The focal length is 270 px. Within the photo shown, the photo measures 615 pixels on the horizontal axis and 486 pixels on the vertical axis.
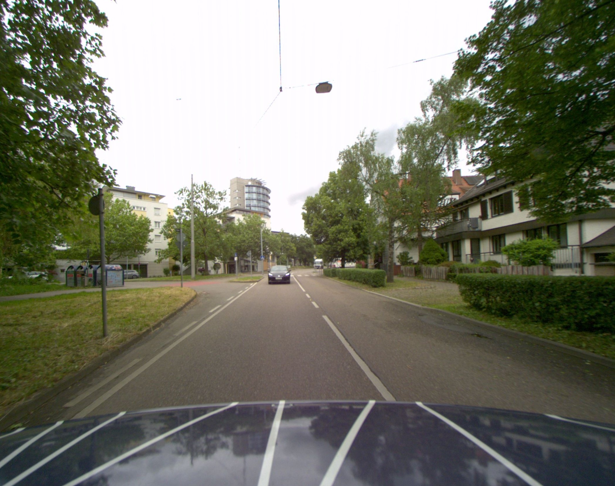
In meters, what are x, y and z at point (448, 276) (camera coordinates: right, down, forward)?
(8.95, 2.24, 18.06)

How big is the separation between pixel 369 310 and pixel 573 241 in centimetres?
1393

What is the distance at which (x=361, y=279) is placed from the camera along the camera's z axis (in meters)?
18.0

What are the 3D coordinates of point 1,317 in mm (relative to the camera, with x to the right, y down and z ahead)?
(-8981, 2151, 6773)

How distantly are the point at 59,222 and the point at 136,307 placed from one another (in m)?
4.59

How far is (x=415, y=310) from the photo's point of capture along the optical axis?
9.33 meters

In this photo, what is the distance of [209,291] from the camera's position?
1700 cm

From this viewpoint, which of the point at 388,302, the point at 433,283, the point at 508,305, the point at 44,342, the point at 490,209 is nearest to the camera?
the point at 44,342

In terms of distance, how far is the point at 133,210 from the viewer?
41948 mm

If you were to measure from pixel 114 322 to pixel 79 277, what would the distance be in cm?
1652

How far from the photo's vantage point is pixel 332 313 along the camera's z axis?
8906 mm

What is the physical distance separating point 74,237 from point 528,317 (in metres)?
10.9

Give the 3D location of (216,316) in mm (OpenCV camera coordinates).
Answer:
(-3083, 2445, 8419)

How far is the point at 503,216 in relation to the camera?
67.6ft

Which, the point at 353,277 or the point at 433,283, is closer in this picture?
the point at 433,283

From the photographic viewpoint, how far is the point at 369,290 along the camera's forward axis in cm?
1576

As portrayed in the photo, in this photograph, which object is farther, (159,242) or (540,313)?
(159,242)

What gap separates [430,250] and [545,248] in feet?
24.0

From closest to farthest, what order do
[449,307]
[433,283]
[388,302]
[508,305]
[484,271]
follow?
[508,305] → [449,307] → [388,302] → [484,271] → [433,283]

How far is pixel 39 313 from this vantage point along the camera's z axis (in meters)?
7.82

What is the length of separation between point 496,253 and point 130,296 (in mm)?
24889

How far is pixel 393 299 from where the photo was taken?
38.9 feet

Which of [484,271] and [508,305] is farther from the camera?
[484,271]
